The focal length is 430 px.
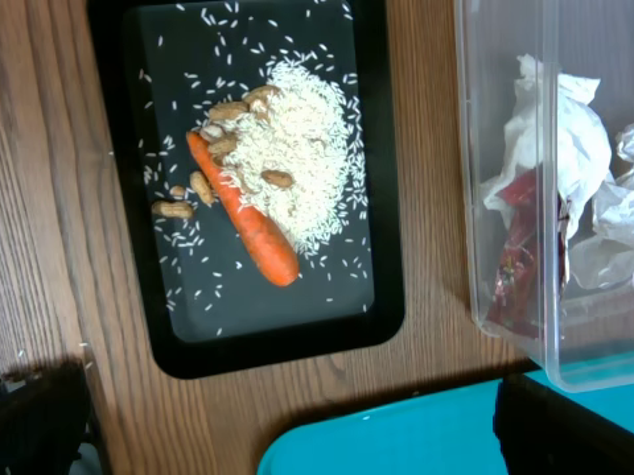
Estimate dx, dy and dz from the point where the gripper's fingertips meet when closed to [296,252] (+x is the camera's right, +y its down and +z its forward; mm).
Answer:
(-10, -22, 239)

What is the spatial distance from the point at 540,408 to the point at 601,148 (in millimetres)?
327

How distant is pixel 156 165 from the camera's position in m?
0.30

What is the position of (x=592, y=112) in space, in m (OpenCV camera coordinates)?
(0.209, -0.095, 0.336)

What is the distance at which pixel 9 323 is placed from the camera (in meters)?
0.30

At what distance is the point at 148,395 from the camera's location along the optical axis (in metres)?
0.33

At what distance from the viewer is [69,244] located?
297mm

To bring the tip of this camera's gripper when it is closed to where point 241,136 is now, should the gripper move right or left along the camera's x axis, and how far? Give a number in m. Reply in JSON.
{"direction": "left", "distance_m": 0.047}

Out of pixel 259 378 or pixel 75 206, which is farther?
pixel 259 378

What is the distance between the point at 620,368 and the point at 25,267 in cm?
42.1

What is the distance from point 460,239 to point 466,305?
61 mm

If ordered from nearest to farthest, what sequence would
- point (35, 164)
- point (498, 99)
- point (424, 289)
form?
point (35, 164)
point (498, 99)
point (424, 289)

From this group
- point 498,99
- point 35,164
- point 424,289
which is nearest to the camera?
point 35,164

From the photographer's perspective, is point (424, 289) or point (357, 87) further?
point (424, 289)

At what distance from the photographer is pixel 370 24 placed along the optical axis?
0.32 meters

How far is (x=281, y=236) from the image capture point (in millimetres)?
317

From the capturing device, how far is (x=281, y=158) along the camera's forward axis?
307 mm

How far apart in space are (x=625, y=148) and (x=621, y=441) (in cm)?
35.7

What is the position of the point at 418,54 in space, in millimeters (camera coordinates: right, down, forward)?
(77, -140, 333)

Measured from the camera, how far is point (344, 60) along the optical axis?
31.8cm

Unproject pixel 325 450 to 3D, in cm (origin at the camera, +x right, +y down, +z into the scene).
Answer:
(0.7, 18.9, 37.8)

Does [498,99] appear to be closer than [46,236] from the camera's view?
No

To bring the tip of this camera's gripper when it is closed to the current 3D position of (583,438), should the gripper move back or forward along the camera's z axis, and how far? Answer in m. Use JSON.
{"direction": "back", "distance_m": 0.025}

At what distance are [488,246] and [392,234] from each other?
0.260 ft

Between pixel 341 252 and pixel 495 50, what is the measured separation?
0.19 meters

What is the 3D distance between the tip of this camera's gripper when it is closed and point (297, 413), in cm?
29.5

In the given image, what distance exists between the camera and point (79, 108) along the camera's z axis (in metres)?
0.28
